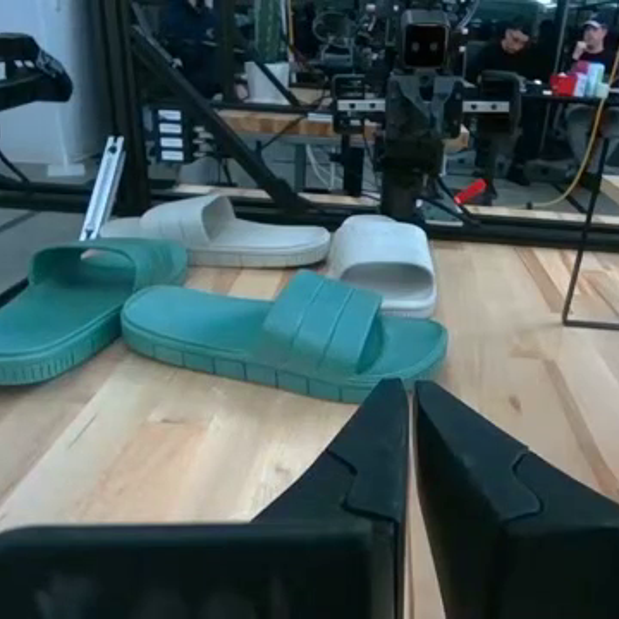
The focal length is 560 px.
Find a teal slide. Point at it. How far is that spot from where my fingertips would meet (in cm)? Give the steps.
Where the fingertips would meet: at (423, 399), depth ≈ 10.9 cm
Teal slide: at (308, 343), depth ≈ 39.6 cm
Ahead = object depth - fingertip depth = 39.6 - 10.9 = 28.7 cm
Right of the fingertips ≈ -5.3 cm
Down from the fingertips ≈ 0.9 cm
Straight-line distance = sqrt(ahead^2 + right^2 + down^2) = sqrt(28.7^2 + (-5.3)^2 + 0.9^2) = 29.2 cm
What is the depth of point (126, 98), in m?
0.68
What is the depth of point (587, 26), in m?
4.02
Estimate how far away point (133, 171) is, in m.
0.72
